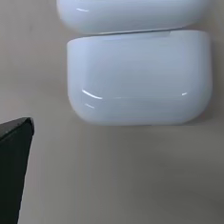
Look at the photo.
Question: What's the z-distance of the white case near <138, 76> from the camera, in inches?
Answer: 4.7in.

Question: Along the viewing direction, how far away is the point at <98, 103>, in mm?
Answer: 121mm, roughly.

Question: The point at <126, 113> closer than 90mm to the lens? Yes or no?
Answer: no

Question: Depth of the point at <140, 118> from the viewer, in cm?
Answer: 12.1cm, roughly.

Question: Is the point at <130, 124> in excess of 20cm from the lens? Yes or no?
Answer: no

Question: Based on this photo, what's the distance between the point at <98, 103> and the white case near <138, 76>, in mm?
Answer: Just about 15mm.

